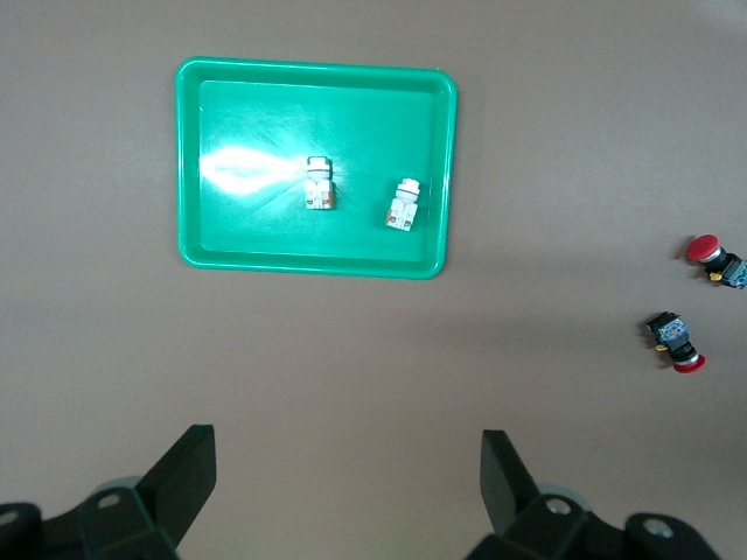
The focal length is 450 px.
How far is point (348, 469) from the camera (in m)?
0.650
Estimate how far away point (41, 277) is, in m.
0.596
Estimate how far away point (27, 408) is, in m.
0.628
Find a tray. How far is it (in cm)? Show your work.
Location: (234, 252)
Endpoints: (177, 161), (450, 176)
Size in the image = √((450 - 177)² + (176 - 161)²) = 273 px
True size ≈ 33.9 cm
Distance from the camera = focal length × true size / size in the image = 450 × 33.9 / 273 = 55.9 cm
